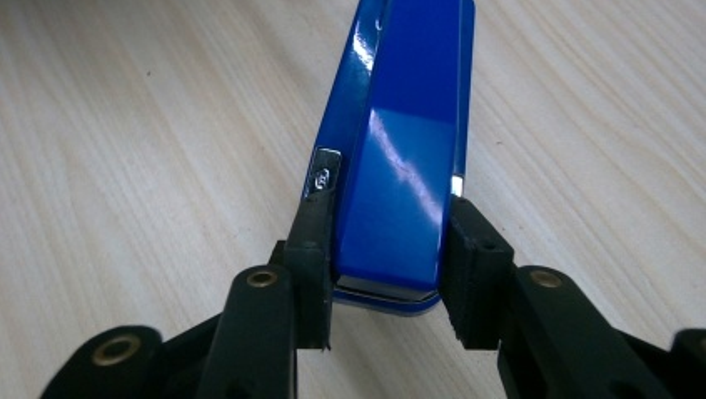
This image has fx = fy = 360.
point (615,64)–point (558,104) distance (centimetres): 3.5
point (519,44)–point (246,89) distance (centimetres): 12.0
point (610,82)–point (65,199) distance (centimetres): 22.6
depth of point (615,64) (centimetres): 15.8
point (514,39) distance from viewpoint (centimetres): 16.0
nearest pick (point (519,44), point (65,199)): point (65,199)
